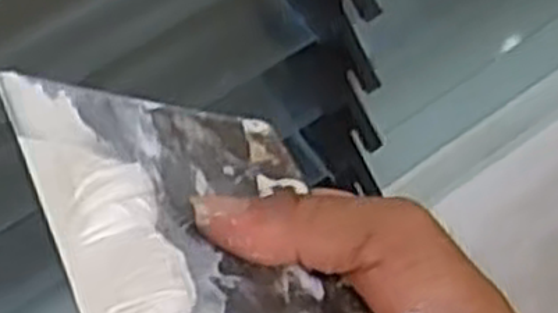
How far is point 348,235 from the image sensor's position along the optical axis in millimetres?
294

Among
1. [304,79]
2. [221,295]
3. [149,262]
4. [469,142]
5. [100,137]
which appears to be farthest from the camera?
[469,142]

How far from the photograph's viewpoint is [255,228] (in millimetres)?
295

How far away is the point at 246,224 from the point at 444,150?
808mm

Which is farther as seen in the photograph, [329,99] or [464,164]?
[464,164]

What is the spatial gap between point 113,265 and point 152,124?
9.7cm

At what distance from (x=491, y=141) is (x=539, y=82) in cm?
8.8

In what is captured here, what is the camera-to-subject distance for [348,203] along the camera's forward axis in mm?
296

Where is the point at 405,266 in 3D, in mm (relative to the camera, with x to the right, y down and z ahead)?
(37, 32, 290)

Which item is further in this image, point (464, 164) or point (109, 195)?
point (464, 164)

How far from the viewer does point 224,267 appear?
0.959ft

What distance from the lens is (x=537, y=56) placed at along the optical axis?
1104 mm

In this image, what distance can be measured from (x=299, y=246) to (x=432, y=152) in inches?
30.42

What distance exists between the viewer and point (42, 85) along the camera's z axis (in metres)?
0.335

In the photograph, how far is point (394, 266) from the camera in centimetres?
29.0

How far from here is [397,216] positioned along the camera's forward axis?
29.5 centimetres

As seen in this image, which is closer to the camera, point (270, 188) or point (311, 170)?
point (270, 188)

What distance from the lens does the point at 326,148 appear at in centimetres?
85.6

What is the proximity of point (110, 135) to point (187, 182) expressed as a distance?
29 mm

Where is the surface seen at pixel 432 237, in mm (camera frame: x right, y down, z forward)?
(45, 24, 295)

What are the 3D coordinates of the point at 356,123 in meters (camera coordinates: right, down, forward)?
(0.069, -0.029, 0.883)

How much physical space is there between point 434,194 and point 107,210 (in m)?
0.849

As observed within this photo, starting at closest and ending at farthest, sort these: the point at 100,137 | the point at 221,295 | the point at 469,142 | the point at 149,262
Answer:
the point at 149,262 → the point at 221,295 → the point at 100,137 → the point at 469,142
